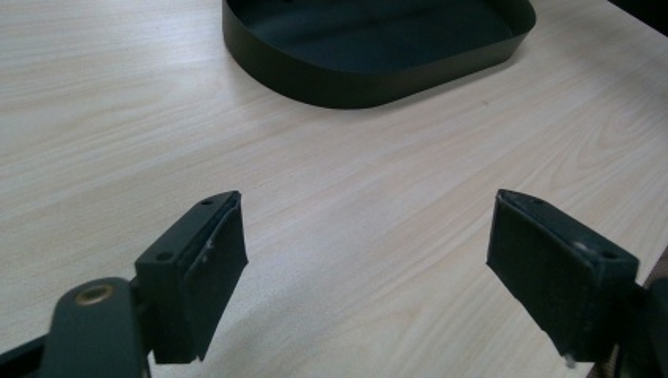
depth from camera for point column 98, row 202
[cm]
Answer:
15 centimeters.
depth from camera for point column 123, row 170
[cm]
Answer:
16 centimeters.
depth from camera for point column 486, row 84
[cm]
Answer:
28 centimeters.
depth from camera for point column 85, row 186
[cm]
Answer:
16 centimeters.
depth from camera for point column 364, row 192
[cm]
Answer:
19 centimeters.
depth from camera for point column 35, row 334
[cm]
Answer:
12 centimeters.
